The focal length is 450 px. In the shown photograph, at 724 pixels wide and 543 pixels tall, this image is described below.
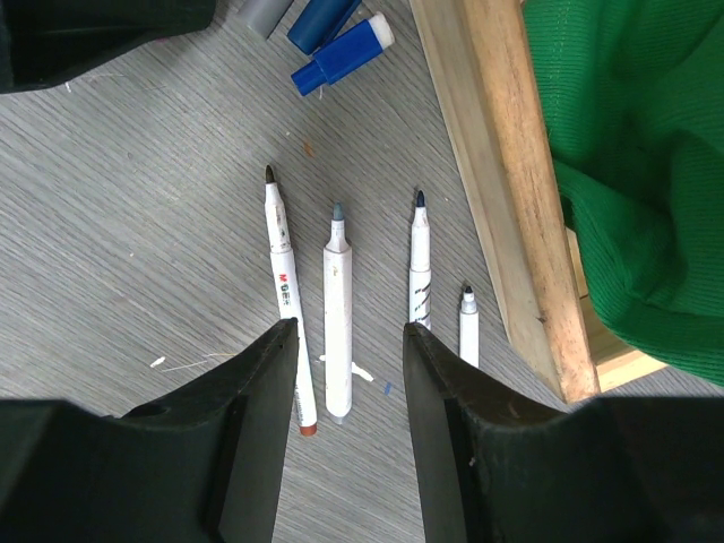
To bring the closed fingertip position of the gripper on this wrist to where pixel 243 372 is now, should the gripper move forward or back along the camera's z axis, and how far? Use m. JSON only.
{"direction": "back", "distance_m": 0.053}

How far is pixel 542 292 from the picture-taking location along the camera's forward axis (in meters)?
0.165

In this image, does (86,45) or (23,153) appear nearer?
(86,45)

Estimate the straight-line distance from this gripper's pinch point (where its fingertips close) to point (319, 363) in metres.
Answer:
0.080

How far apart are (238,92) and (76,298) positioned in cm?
11.4

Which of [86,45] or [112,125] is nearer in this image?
[86,45]

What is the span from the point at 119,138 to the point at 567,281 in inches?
7.09

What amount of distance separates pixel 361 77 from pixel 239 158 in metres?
0.059

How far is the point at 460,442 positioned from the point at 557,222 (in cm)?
11.1

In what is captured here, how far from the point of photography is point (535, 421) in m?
0.073

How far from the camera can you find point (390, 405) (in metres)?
0.240

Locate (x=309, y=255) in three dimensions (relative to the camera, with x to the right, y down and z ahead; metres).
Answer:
(-0.021, -0.010, 0.202)

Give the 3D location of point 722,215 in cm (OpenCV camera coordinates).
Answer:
(10.0, -1.7, 12.0)

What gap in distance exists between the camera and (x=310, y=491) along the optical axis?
0.835 feet

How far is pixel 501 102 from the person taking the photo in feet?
0.450

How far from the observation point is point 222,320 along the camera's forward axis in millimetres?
208

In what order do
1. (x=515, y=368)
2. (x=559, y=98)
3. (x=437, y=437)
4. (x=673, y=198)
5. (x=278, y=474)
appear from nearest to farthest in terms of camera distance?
1. (x=437, y=437)
2. (x=278, y=474)
3. (x=673, y=198)
4. (x=559, y=98)
5. (x=515, y=368)

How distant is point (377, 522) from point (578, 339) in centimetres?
17.7

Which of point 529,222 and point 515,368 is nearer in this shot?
point 529,222

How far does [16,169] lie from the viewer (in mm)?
172

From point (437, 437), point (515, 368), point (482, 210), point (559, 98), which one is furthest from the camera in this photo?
point (515, 368)

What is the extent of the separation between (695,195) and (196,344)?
0.202m

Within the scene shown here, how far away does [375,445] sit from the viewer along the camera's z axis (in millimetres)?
249

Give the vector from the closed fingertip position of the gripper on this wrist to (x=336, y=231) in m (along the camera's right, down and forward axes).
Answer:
(-0.006, -0.037, 0.043)

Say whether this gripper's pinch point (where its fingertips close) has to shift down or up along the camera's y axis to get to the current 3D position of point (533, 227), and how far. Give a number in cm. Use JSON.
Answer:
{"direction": "up", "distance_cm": 3.5}

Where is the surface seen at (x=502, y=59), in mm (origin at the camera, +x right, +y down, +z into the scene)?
(44, -65, 132)

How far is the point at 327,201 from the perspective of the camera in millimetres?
194
